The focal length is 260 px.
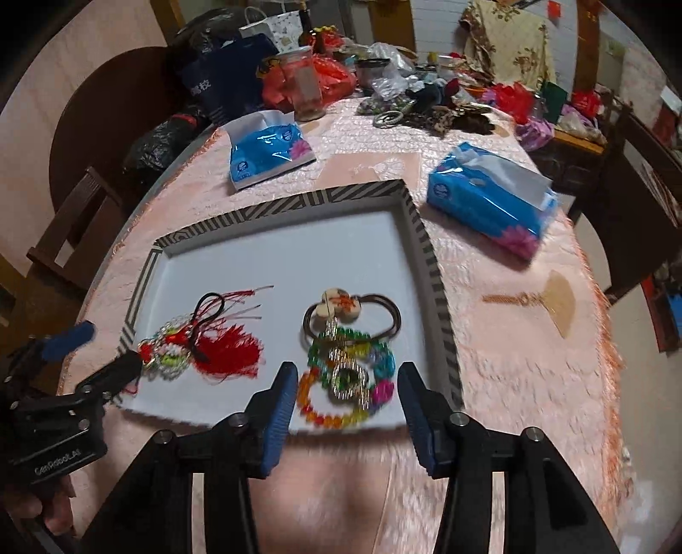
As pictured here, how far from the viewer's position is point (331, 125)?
0.428 m

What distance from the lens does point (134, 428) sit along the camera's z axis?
0.199 meters

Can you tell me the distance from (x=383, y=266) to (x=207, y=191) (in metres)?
0.351

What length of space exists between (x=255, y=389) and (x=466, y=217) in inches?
10.12

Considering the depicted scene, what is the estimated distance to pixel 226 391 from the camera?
0.207 metres

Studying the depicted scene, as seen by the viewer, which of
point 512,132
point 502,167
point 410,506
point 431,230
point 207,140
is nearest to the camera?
point 410,506

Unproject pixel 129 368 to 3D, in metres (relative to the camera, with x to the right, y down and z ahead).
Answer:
(-0.130, 0.040, 0.117)

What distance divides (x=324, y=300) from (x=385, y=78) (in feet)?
1.618

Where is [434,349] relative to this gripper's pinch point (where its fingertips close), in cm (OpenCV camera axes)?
(6.8, -0.1, 6.0)

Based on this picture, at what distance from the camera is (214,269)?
0.917ft

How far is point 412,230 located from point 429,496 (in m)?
0.228

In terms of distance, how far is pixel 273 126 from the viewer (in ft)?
1.050

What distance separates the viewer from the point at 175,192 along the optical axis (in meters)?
0.422

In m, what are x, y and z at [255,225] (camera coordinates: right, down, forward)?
(-0.104, -0.091, 0.289)

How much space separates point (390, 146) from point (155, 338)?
1.374 ft

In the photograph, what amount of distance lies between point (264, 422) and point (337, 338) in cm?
13.1

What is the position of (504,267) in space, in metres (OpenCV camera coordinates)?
(0.156, -0.033, 0.218)

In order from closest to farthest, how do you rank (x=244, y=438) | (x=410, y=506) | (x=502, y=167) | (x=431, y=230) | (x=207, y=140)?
1. (x=244, y=438)
2. (x=410, y=506)
3. (x=502, y=167)
4. (x=431, y=230)
5. (x=207, y=140)

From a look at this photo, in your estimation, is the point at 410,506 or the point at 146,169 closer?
the point at 410,506

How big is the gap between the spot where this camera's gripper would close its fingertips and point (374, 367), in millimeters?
60

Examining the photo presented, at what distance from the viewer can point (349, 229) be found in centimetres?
27.1

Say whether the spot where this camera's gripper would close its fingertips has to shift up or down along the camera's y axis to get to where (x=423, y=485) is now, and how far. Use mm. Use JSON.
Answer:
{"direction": "down", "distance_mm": 93}

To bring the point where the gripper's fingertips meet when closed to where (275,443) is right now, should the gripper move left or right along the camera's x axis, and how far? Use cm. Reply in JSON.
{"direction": "left", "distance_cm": 2.4}

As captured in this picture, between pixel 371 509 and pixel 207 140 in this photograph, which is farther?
pixel 207 140

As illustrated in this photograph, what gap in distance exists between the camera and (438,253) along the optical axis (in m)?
0.239

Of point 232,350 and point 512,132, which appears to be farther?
point 512,132

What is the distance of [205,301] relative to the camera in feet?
0.852
